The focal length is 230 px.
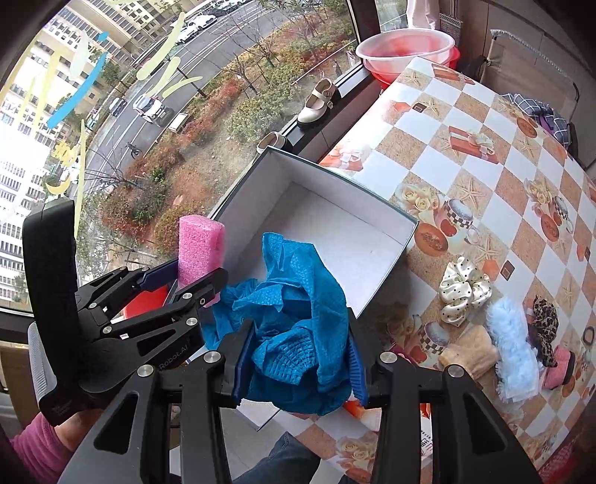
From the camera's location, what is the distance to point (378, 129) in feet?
1.089

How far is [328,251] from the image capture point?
320 mm

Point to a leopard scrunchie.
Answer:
(544,320)

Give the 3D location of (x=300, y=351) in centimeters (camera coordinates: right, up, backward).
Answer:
(0.0, -4.1, -9.2)

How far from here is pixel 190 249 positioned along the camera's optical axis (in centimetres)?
17.6

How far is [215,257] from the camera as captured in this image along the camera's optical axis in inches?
6.80

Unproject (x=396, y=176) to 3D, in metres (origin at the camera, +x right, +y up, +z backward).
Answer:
(0.144, 0.118, -0.311)

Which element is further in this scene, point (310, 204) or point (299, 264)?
point (310, 204)

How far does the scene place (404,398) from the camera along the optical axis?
0.177ft

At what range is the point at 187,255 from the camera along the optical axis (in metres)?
0.180

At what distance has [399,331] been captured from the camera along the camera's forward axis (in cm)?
27.1

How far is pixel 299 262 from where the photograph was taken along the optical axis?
0.373ft

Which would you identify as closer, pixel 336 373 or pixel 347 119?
pixel 336 373

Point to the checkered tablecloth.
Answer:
(484, 112)

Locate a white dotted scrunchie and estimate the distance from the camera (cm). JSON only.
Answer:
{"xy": [462, 290], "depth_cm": 21.0}

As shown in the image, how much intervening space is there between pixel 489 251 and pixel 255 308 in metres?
0.322

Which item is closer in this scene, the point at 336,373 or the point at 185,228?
the point at 336,373

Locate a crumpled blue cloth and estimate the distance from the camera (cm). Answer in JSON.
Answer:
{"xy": [298, 317], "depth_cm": 11.1}

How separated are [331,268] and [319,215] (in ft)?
0.265

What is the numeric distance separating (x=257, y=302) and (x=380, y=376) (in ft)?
0.221

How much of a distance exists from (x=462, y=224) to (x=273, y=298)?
29.7 cm

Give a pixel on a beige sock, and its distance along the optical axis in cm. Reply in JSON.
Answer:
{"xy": [469, 350], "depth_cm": 19.8}
